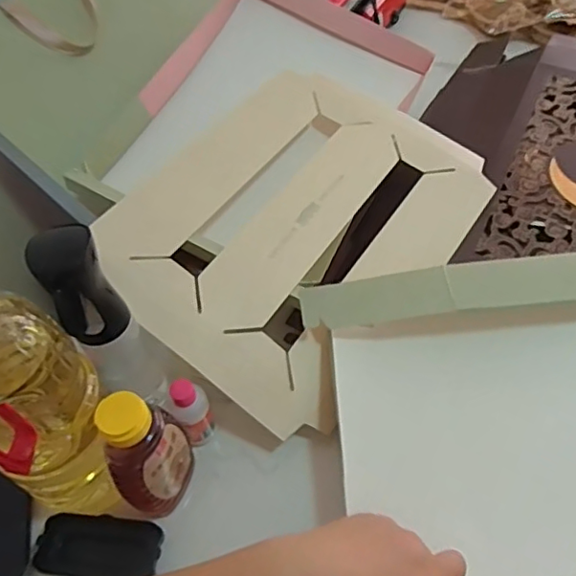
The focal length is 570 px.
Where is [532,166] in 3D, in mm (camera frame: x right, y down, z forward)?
(305, -151, 715)

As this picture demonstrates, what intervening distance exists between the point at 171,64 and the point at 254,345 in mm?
393

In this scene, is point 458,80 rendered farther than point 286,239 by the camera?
Yes

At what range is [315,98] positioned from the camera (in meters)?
0.74

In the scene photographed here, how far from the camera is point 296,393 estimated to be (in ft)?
1.86

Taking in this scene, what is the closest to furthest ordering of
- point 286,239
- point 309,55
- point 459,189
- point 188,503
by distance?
point 188,503 < point 286,239 < point 459,189 < point 309,55

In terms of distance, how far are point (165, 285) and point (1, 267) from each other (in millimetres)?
316

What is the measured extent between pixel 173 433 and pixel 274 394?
0.11 m

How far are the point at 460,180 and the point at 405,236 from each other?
0.11 m

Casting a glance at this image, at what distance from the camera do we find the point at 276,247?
609 millimetres

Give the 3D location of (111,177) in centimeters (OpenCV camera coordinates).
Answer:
(-20.5, -12.9, 66.6)

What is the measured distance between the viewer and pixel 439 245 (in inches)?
25.85

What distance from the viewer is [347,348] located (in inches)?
22.56

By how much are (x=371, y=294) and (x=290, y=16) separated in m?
0.46

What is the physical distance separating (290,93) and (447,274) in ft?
1.07

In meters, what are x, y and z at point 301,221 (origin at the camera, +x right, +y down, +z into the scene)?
(0.015, -0.073, 0.629)

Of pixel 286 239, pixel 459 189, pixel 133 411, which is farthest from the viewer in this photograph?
pixel 459 189

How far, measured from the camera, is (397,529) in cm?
39.5

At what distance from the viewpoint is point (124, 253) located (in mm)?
570

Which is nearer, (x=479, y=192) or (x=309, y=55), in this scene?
(x=479, y=192)

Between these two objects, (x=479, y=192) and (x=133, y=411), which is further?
(x=479, y=192)

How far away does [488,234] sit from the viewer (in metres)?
0.67

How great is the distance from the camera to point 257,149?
2.229ft
